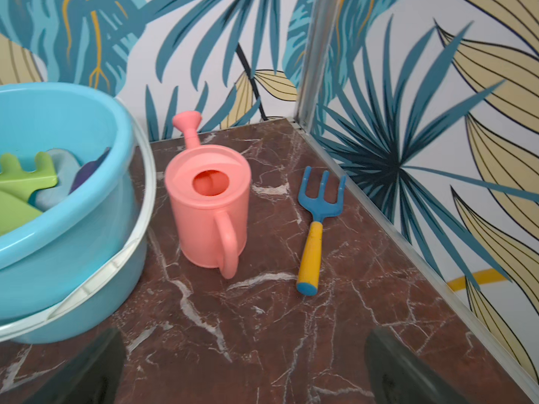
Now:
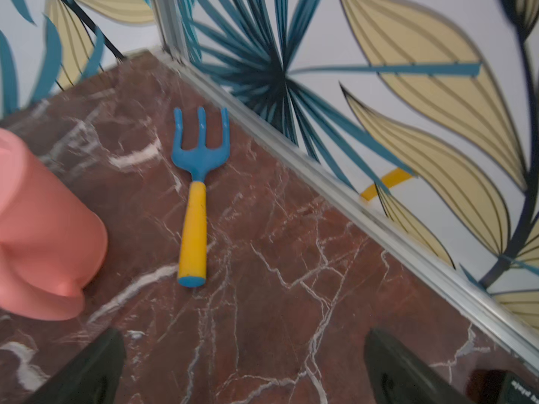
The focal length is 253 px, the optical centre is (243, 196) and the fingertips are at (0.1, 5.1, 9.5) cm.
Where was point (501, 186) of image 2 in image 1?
out of view
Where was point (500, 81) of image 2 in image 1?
out of view
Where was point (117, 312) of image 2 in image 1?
[247, 290]
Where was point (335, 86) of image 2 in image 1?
[445, 187]
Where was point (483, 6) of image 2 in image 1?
out of view
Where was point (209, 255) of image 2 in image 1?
[319, 277]
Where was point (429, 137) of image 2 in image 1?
[529, 251]
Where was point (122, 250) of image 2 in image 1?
[254, 250]
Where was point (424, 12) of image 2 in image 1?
[537, 159]
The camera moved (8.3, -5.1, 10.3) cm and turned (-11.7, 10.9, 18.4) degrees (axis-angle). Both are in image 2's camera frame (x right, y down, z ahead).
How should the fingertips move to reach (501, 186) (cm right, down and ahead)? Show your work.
In image 1: out of view, so can't triangulate
Estimated depth ≈ 21.0 cm
Right of the camera = (x - centre x) * depth / focal length = (501 - 243) * 21.0 / 253 = 21.4 cm
Down from the camera = (y - centre y) * depth / focal length = (186 - 196) * 21.0 / 253 = -0.8 cm
Offset = (right, down, depth) - fingertips = (21.4, -0.8, 21.0) - (0.1, 5.1, 9.5) = (21.3, -5.9, 11.5) cm
Between the fingers? no
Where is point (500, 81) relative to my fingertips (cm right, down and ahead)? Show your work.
In image 1: out of view, so can't triangulate
Estimated depth ≈ 17.4 cm
Right of the camera ≈ 17.8 cm
Down from the camera ≈ -7.4 cm
Offset = (right, down, depth) - fingertips = (17.8, -7.4, 17.4) - (0.1, 5.1, 9.5) = (17.7, -12.5, 7.9) cm
Between the fingers? no
